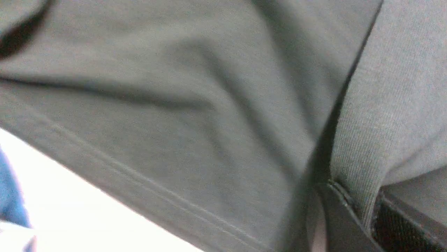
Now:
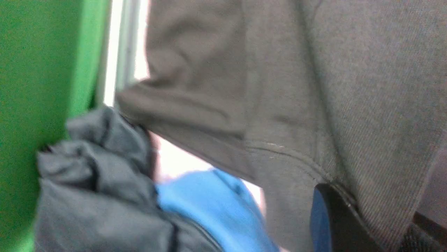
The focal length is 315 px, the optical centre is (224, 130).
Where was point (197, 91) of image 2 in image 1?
out of view
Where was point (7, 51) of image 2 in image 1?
out of view
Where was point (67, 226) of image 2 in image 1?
out of view
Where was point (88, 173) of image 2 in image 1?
out of view
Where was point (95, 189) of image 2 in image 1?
out of view
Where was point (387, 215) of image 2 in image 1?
on the gripper
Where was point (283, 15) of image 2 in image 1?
out of view
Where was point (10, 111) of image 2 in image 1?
out of view
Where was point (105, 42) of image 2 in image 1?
out of view
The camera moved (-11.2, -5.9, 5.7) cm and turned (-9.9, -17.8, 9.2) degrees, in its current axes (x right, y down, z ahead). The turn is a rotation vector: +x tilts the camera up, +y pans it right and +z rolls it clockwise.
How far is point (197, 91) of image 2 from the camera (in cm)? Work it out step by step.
Match in image 1: out of view, so can't triangulate
Estimated depth ≈ 21.3 cm
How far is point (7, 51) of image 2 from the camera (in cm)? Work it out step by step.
Match in image 1: out of view, so can't triangulate
Estimated depth ≈ 18.7 cm
